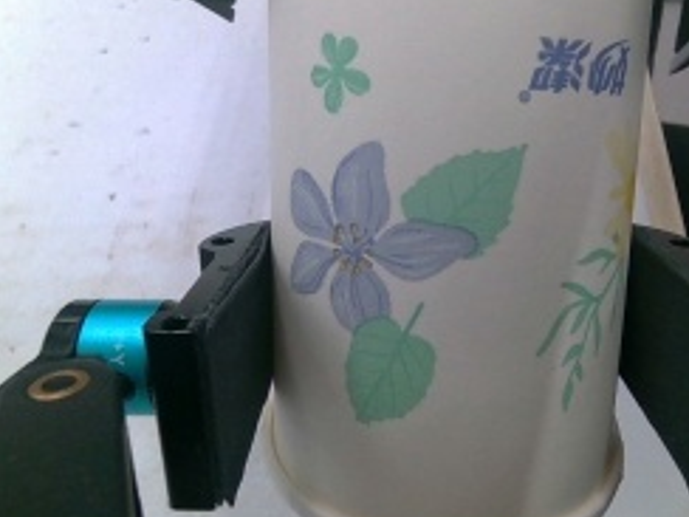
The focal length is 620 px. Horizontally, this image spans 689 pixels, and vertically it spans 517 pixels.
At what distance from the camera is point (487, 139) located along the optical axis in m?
0.072

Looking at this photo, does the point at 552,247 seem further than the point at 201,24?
No

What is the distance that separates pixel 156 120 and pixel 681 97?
85.5cm

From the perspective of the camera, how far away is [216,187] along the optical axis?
0.237 metres

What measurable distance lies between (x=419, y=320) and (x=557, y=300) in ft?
0.060

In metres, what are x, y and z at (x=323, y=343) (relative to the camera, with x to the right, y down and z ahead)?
(-0.003, 0.012, 0.087)

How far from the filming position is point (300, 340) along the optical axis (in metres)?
0.090

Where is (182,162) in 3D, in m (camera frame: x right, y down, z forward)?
(-0.063, -0.038, 0.246)

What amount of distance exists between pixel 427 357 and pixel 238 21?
239 millimetres

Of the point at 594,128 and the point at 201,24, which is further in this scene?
the point at 201,24

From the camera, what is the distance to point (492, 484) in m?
0.084

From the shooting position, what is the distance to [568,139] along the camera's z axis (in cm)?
7.2

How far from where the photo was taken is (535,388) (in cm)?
8.1

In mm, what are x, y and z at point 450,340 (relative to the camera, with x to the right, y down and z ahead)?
(14, 11, 79)

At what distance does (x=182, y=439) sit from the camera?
0.078 metres

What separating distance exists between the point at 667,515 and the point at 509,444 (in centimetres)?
11.2

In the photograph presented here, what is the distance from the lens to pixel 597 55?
71 millimetres

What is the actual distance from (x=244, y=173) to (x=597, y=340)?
17.6 cm

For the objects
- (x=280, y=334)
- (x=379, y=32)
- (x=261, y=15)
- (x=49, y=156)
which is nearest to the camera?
(x=379, y=32)

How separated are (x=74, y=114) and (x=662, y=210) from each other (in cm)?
23.6

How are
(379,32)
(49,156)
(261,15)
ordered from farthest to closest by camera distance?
(261,15) → (49,156) → (379,32)

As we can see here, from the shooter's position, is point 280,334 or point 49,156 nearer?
point 280,334

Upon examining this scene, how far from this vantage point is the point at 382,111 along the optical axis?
0.243 ft
